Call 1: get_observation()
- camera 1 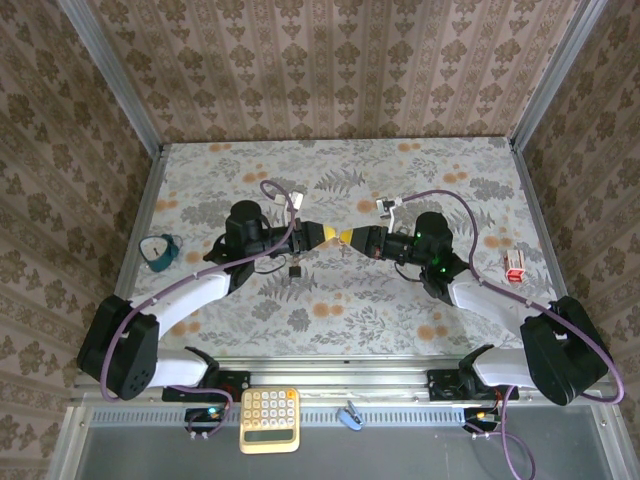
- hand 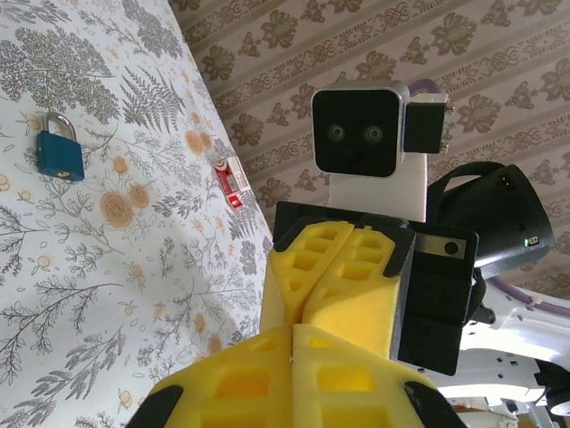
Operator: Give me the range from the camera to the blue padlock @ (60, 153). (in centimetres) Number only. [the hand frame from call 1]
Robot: 30.7
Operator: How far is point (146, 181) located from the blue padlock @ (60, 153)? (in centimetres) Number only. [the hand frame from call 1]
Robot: 11.7
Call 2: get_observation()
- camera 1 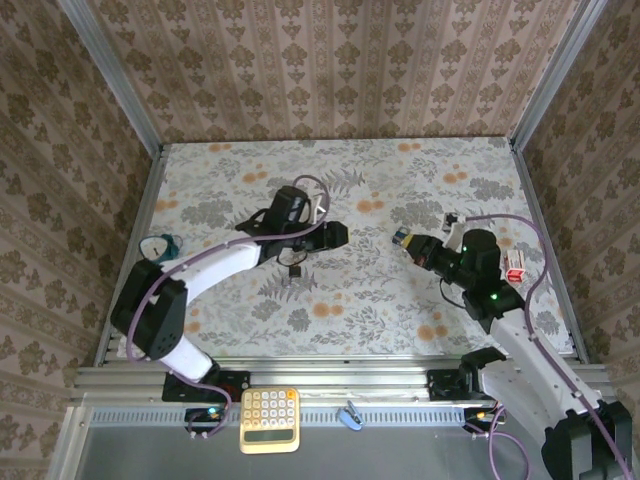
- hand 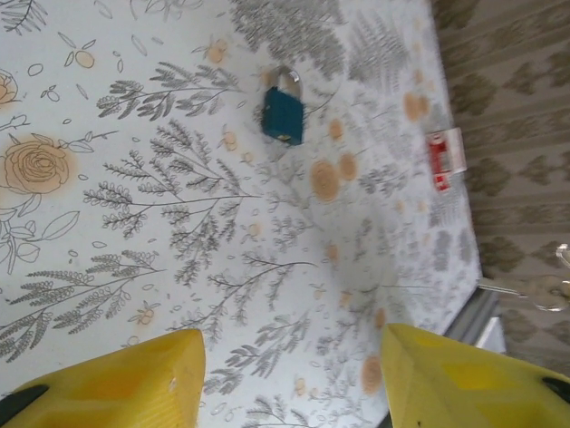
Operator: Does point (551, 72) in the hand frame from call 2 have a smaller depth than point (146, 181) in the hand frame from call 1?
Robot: no
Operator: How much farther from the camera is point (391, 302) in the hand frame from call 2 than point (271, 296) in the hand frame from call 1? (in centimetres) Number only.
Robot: 27.0
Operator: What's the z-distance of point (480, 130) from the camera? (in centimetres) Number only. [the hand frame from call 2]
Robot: 58.5
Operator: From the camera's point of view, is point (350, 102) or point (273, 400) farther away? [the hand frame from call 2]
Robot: point (350, 102)
